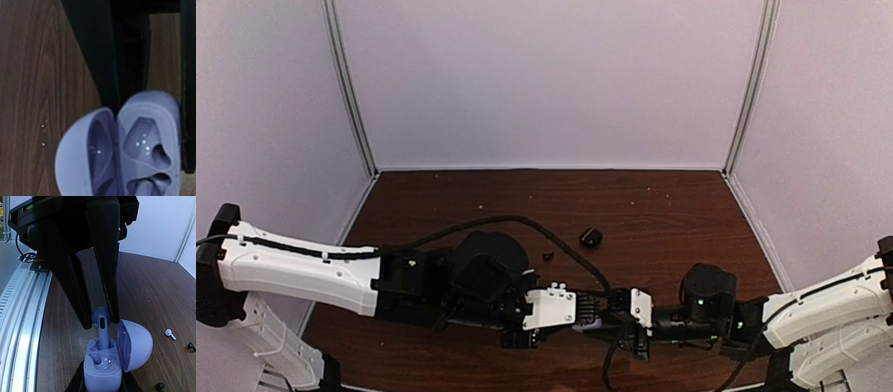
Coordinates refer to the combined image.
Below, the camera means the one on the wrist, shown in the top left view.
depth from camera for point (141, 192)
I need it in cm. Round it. 10
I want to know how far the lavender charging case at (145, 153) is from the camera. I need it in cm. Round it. 10
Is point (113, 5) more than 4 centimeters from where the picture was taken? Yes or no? yes
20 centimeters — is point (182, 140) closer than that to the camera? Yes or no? yes
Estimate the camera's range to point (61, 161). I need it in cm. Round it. 10
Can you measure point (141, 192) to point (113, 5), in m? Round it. 0.06
